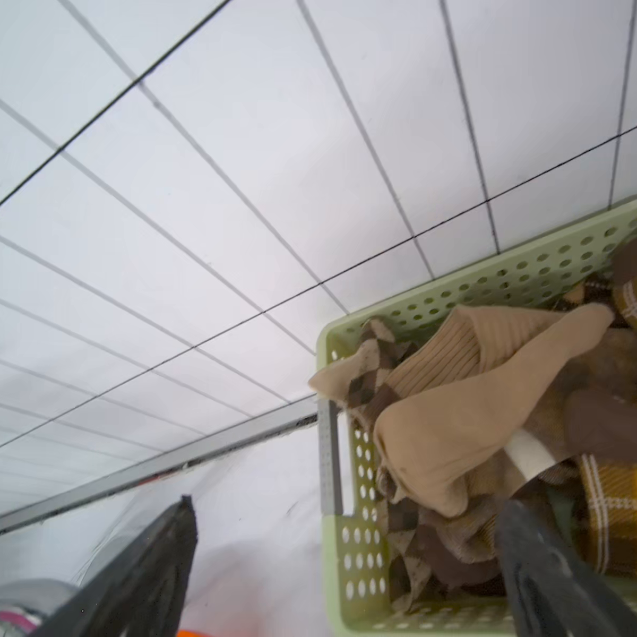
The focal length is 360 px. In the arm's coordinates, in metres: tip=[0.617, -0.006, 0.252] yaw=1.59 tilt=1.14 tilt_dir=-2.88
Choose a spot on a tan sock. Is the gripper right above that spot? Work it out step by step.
Tan sock: at (446, 428)
Where the gripper would land: (469, 558)
Gap right in the image: about 0.003 m
Gap up in the image: about 0.062 m
Image right, in the arm's axes = (cos(yaw), sin(yaw)) = (cos(1.59), sin(1.59)) = (-0.019, 1.000)
Image up, in the arm's axes = (-sin(yaw), cos(yaw)) = (-1.000, -0.019)
Move = gap right * image right + gap up * image up = 0.003 * (-0.019, 1.000) + 0.062 * (-1.000, -0.019) = (-0.062, 0.002) m
New position = tip + move = (0.617, -0.006) + (-0.062, 0.002) = (0.555, -0.004) m
Distance to move = sqrt((-0.062)^2 + 0.002^2) = 0.062 m
Lined up (within 0.02 m)? 0.062 >= 0.02, so no
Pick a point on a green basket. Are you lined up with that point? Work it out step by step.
Green basket: at (513, 273)
Where the gripper would land: (469, 558)
Gap right in the image: about 0.068 m
Gap up in the image: about 0.177 m
Image right, in the arm's axes = (cos(yaw), sin(yaw)) = (cos(1.59), sin(1.59)) = (-0.019, 1.000)
Image up, in the arm's axes = (-sin(yaw), cos(yaw)) = (-1.000, -0.019)
Move = gap right * image right + gap up * image up = 0.068 * (-0.019, 1.000) + 0.177 * (-1.000, -0.019) = (-0.178, 0.065) m
New position = tip + move = (0.617, -0.006) + (-0.178, 0.065) = (0.439, 0.059) m
Distance to move = sqrt((-0.178)^2 + 0.065^2) = 0.189 m
Lined up (within 0.02 m)? 0.189 >= 0.02, so no
